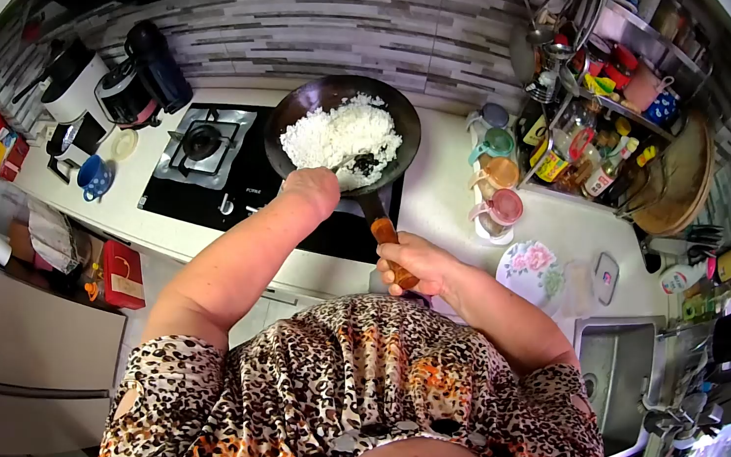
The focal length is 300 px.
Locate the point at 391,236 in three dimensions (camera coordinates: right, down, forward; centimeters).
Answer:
(3.8, 1.2, 44.8)

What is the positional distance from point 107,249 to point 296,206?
146.1cm

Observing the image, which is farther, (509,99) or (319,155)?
(509,99)

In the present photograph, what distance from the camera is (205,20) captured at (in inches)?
24.60

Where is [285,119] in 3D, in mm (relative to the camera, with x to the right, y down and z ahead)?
(-187, -254, 661)

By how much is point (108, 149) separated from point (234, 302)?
37.48 inches

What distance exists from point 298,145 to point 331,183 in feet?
0.844

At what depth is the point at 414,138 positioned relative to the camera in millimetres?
622

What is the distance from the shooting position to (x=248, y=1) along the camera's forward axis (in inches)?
22.37

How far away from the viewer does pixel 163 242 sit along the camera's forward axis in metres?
0.675

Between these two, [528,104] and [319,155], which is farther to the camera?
[528,104]

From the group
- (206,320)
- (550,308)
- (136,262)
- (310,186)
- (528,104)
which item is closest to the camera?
(206,320)

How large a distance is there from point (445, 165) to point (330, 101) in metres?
0.345

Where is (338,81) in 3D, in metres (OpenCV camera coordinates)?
(-0.064, -0.362, 0.688)

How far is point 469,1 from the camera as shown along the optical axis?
0.504m

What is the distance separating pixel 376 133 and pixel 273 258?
41.3 centimetres

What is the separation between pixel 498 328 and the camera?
359 mm

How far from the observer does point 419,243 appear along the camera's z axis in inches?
15.95

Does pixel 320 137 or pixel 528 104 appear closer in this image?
pixel 320 137

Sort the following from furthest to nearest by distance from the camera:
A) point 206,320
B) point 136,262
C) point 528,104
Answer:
point 136,262, point 528,104, point 206,320

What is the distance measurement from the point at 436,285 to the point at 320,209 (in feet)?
0.617

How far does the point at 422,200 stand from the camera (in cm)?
73.4

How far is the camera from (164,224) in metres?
0.679
